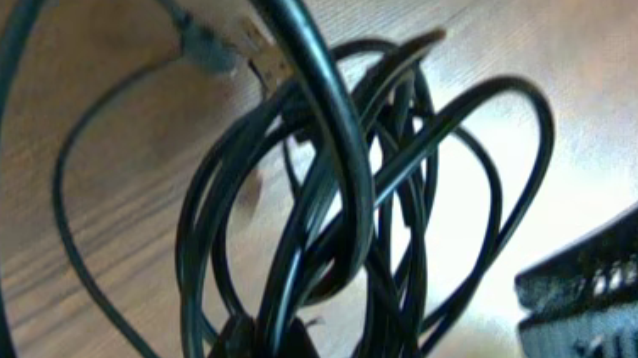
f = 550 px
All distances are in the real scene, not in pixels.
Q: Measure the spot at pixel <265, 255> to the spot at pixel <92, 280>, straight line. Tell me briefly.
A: Looks like 8.2 cm.
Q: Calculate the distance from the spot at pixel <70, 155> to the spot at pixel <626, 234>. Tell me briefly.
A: Best guess: 20.1 cm.
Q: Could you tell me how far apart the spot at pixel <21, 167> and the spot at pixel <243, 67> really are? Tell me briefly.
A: I'd say 10.1 cm.
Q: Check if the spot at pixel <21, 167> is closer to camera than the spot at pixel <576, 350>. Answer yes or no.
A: No
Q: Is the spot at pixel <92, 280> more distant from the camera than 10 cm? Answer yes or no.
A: Yes
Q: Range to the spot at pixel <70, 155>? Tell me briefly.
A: Looks like 21.3 cm.
